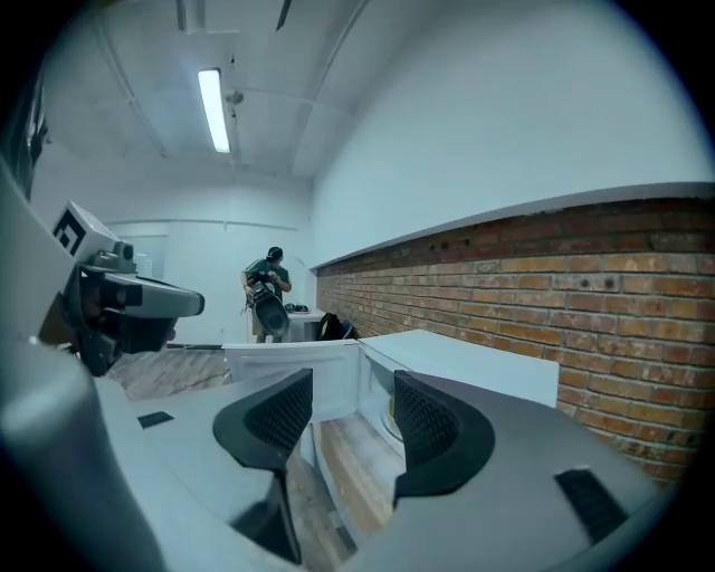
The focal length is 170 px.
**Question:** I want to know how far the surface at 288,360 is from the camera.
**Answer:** Approximately 38 cm

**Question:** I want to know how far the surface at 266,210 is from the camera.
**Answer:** Approximately 242 cm

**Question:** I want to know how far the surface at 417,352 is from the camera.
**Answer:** Approximately 39 cm

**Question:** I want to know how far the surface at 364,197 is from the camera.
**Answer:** Approximately 116 cm

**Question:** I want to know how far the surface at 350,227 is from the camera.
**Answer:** Approximately 136 cm

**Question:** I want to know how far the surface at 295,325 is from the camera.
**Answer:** Approximately 264 cm

